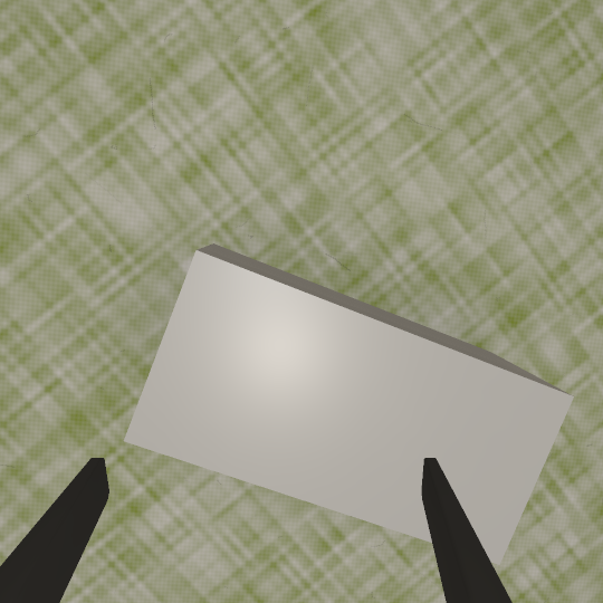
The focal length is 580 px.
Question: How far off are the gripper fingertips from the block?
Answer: ~1.1 inches

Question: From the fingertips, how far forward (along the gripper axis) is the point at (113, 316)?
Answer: ~2.6 inches

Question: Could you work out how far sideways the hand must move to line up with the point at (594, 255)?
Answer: 3.9 inches to the right

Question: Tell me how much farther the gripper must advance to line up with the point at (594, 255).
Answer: ~3.4 inches

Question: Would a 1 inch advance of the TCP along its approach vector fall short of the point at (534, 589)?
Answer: Yes

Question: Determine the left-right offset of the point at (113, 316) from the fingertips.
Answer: 2.0 inches to the left

